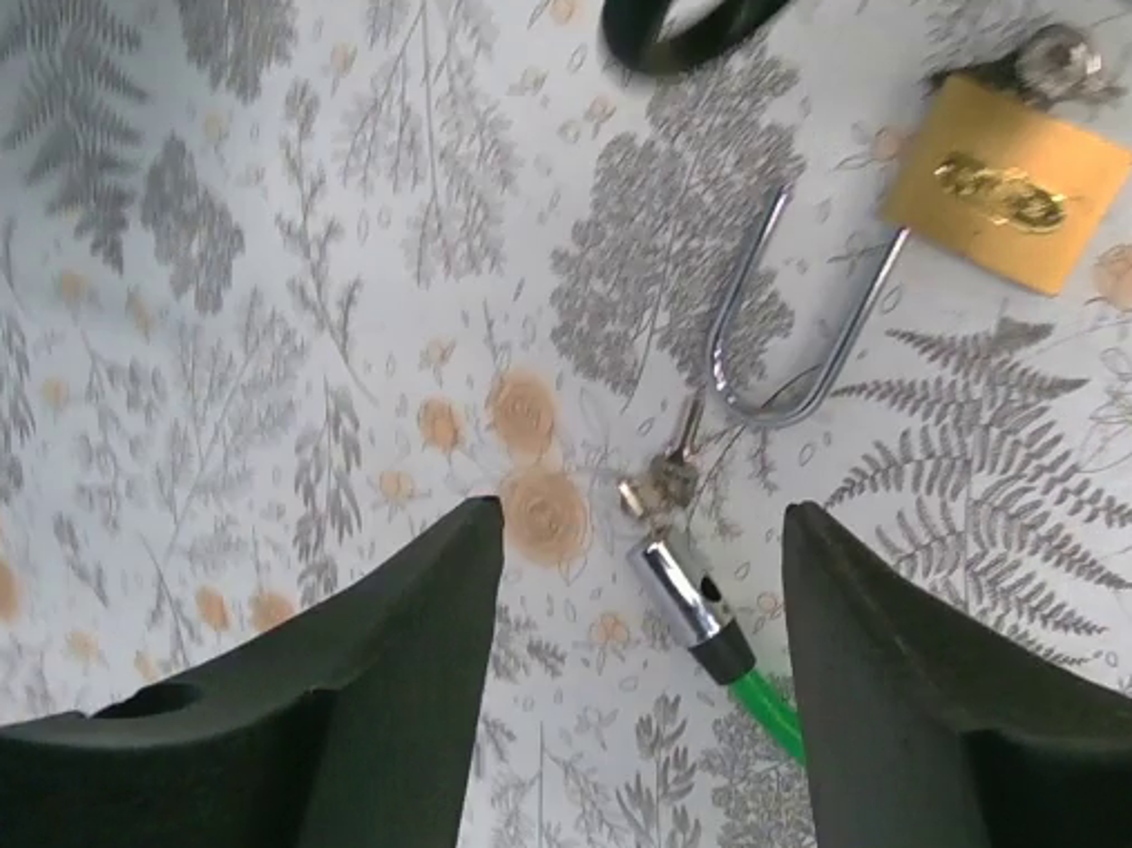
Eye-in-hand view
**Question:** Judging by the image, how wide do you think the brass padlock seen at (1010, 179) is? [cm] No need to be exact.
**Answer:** 6 cm

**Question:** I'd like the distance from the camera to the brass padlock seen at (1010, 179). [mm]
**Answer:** 270 mm

